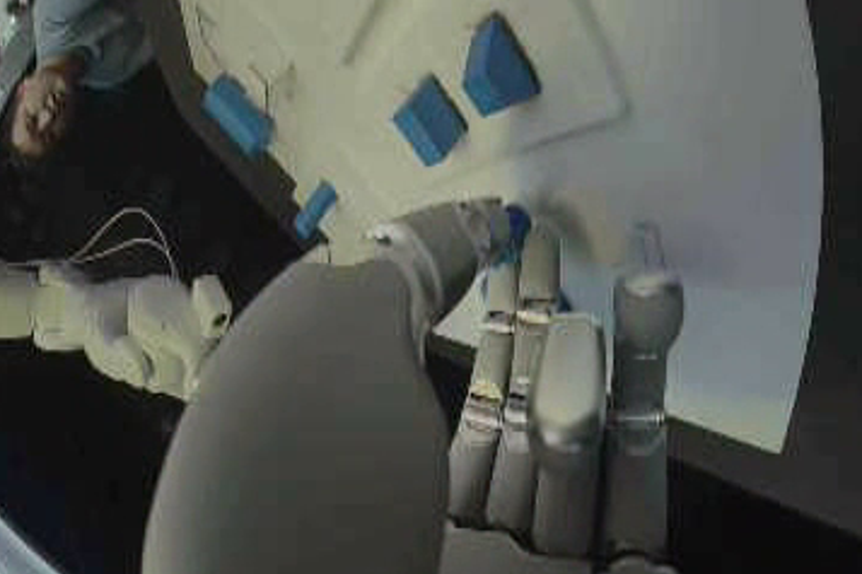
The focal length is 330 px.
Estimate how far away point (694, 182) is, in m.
0.075
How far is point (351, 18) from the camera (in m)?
0.106
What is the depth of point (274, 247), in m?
0.687
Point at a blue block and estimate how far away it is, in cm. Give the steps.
Location: (498, 75)
Endpoints: (474, 36), (514, 105)
Apparent size = √((514 − 474)² + (105 − 36)²) = 80 px
Actual size ≈ 2.0 cm
Distance = focal length × actual size ÷ apparent size = 330 × 2.0 ÷ 80 = 8.2 cm
